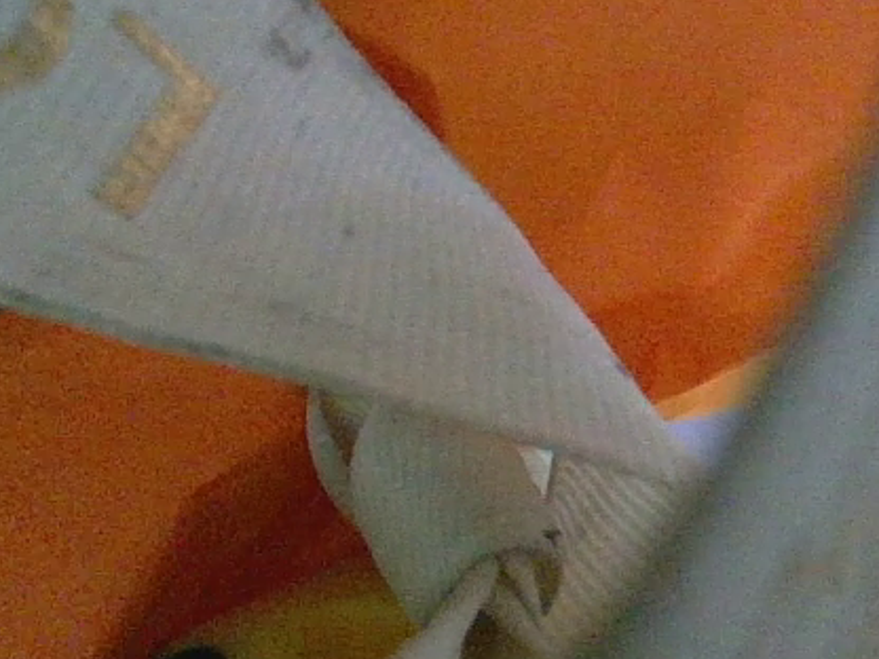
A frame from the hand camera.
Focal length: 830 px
**Question:** The small knot located at (463, 541): nearer than 0.011 metres to the end effector's fingertips?
**Answer:** No

